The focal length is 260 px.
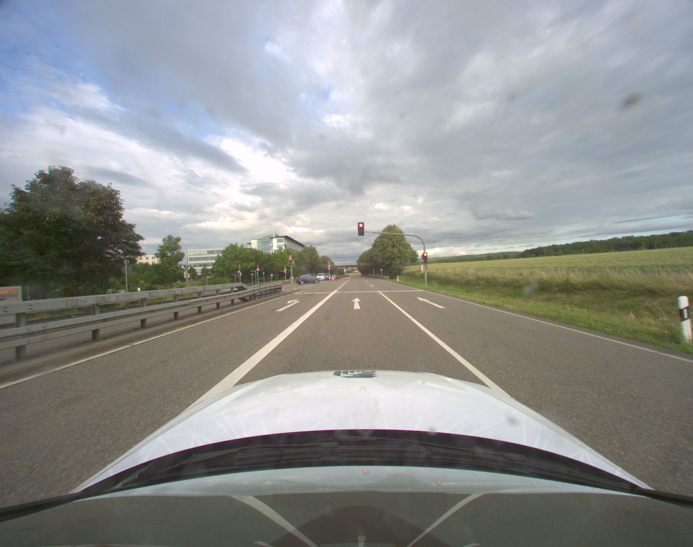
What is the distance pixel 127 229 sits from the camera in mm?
19109

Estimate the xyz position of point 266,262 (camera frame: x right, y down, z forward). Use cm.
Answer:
(-2458, -265, 7544)

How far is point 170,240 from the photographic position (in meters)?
58.9

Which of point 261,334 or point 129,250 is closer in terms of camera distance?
point 261,334

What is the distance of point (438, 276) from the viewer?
31.8 metres

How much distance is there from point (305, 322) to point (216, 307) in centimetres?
651

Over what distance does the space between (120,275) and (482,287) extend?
28645mm

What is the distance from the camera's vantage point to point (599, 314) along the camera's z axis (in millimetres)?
8530

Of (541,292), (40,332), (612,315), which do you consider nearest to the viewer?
(40,332)

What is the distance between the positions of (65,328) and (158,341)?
158cm

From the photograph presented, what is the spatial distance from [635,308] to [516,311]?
3.85 metres

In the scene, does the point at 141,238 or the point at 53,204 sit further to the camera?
the point at 141,238

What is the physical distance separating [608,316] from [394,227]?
6039 centimetres

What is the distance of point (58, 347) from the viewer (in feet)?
18.7

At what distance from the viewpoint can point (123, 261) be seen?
20.1m

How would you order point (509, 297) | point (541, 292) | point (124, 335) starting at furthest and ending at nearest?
point (509, 297) > point (541, 292) > point (124, 335)

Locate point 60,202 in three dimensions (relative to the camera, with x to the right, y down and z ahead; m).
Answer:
(-17.14, -4.04, 15.28)

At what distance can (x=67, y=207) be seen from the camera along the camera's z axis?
617 inches

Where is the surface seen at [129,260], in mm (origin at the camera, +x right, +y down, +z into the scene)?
(-17758, -937, 20705)

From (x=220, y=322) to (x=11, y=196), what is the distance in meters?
18.0

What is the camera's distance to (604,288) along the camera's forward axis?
440 inches

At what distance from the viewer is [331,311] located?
1037 centimetres

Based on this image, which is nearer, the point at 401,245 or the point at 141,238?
the point at 141,238
